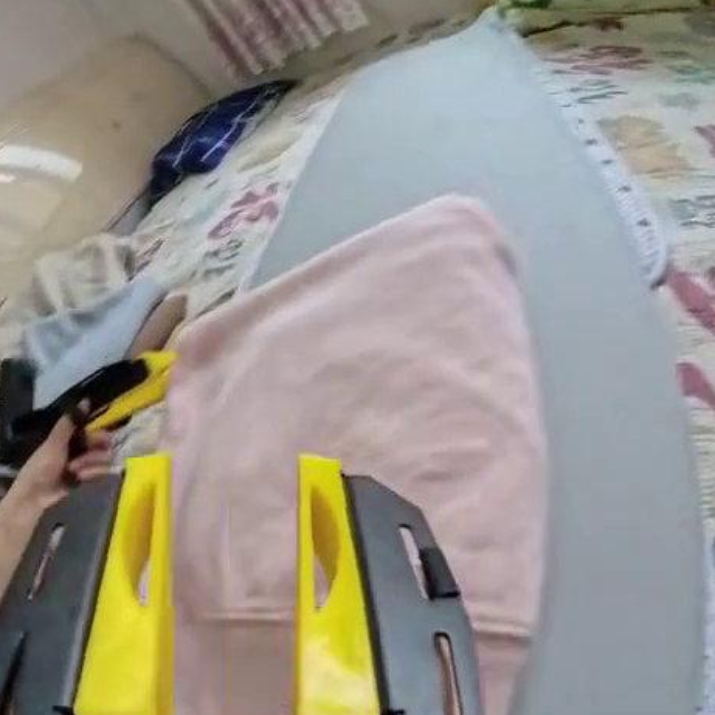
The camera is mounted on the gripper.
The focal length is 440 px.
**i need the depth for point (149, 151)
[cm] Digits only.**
194.3

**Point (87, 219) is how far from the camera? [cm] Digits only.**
161.5

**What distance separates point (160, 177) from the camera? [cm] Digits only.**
179.8

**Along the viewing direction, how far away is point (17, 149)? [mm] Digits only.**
1426

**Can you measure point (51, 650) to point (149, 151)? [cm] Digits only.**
237.7

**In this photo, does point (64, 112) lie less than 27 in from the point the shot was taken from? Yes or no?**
no

